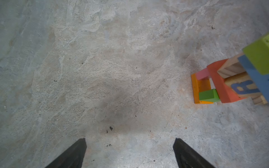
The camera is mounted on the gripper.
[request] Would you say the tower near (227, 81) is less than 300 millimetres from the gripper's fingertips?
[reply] Yes
